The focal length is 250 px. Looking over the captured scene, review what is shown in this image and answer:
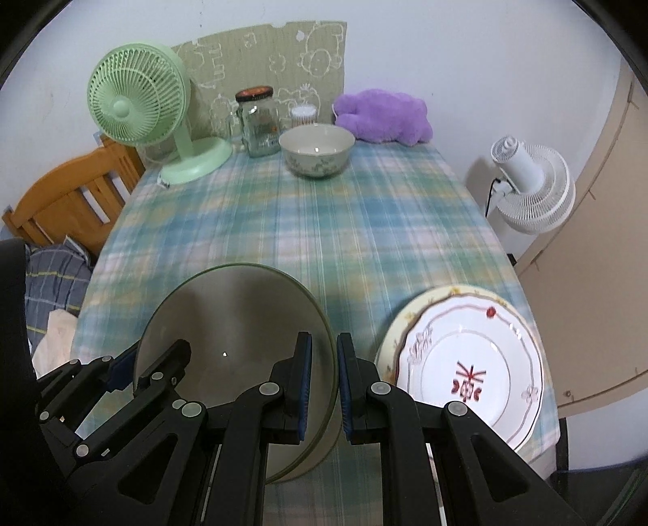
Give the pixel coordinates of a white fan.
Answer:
[530, 183]

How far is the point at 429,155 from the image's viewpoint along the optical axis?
0.466m

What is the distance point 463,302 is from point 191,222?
0.397m

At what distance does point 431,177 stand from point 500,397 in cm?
39.4

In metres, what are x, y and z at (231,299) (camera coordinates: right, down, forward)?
(-0.057, 0.014, 0.151)

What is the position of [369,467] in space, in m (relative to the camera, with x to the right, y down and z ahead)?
(0.046, 0.185, 0.187)

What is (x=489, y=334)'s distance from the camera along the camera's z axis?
224mm

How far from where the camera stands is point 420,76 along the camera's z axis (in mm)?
412

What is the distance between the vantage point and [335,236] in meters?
0.337

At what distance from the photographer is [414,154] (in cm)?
46.5

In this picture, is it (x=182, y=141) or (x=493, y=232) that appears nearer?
(x=493, y=232)

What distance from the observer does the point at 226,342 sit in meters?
0.155

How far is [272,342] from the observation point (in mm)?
151

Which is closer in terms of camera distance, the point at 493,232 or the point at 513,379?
the point at 513,379

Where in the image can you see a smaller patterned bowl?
(316, 149)

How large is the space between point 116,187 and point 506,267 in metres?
0.994

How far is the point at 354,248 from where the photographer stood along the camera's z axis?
0.326 metres

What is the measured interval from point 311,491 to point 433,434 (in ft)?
0.645

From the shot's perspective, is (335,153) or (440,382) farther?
(335,153)
